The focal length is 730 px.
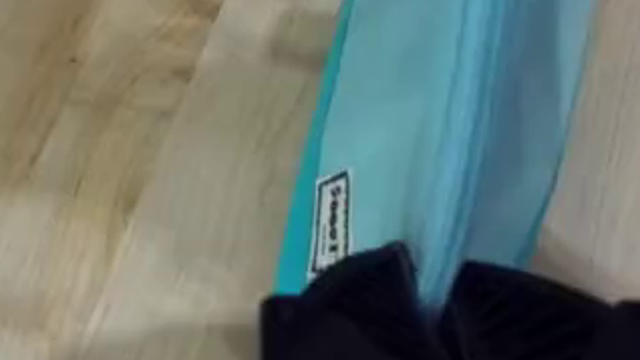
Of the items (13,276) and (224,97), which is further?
(224,97)

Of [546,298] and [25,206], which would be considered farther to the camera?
[25,206]

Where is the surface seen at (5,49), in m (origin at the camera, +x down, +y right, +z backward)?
(-0.056, -0.135, -0.305)

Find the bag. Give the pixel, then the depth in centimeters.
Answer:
(463, 77), 20.4 centimeters

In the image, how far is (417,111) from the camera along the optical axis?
20.8 centimetres

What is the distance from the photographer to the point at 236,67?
0.306m

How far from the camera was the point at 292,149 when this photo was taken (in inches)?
11.52

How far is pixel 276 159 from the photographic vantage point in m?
0.291

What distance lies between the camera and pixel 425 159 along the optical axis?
0.200 m

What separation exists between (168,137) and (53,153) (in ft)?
0.153

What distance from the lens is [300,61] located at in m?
0.308

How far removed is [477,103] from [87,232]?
155 millimetres

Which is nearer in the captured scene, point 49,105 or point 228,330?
point 228,330

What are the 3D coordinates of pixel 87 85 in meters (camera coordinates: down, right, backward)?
(-0.039, -0.097, -0.300)

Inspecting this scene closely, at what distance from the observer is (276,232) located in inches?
10.98

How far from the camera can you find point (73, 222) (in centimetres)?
27.7

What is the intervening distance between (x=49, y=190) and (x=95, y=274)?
0.041 meters

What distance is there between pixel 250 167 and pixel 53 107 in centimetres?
8.6
